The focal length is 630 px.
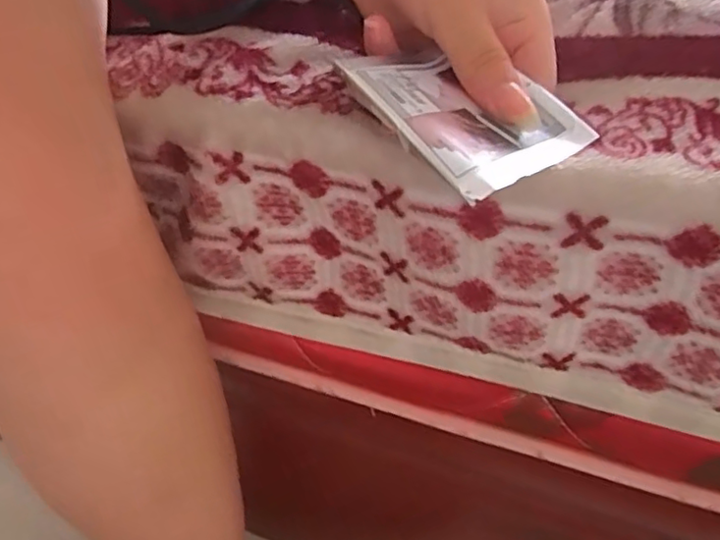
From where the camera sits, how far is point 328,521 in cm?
49.1

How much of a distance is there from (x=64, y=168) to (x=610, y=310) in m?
0.214

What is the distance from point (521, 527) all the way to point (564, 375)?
6.62 inches

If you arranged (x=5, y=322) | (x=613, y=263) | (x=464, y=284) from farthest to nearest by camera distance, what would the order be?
(x=464, y=284) → (x=613, y=263) → (x=5, y=322)

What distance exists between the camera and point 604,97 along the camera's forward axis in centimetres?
25.5

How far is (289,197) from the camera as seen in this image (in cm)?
28.5

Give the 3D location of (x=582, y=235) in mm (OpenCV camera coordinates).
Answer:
(82, -13, 232)

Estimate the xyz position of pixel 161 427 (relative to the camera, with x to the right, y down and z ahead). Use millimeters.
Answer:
(-91, 72, 289)

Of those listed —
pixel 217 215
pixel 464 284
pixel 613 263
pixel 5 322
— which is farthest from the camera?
pixel 217 215

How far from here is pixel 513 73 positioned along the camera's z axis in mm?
244

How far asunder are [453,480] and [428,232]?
217mm

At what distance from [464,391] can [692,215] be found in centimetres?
15.0

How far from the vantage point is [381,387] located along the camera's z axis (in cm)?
34.6

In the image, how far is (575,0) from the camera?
0.283 metres

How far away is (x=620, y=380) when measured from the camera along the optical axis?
0.280 metres

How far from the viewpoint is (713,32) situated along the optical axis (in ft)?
0.838

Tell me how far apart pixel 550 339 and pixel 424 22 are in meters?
0.143

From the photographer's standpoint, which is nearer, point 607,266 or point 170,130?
point 607,266

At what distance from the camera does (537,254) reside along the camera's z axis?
0.243 meters

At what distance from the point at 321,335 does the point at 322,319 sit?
1.1 centimetres

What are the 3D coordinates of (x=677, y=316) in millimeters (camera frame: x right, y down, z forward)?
(125, 18, 247)

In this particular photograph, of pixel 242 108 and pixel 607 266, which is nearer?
pixel 607 266

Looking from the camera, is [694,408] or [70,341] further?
[694,408]
